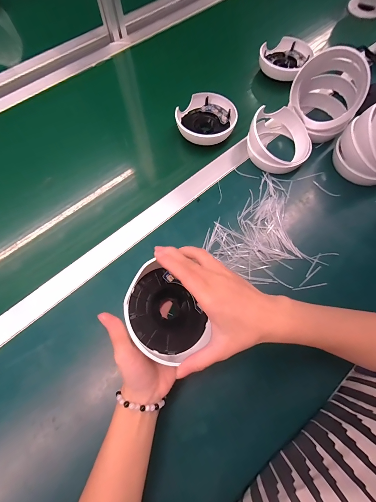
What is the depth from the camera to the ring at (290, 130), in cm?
44.0
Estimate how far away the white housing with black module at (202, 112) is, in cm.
47.0
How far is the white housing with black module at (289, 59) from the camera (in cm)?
53.3
